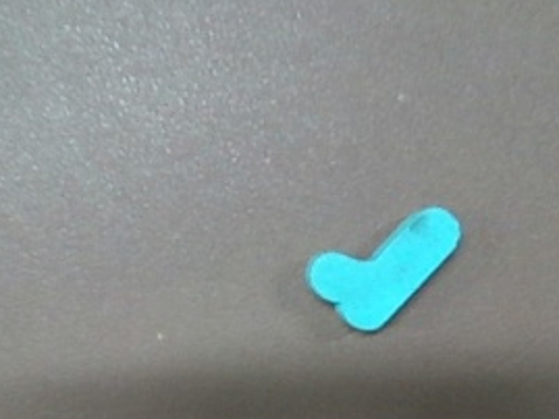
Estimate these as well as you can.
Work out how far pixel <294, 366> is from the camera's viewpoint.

About 5.6 inches.

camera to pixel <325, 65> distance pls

About 5.8 inches.

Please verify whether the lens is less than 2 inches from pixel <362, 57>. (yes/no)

No.

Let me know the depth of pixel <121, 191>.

About 5.7 inches.

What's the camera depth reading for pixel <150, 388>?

About 5.6 inches.

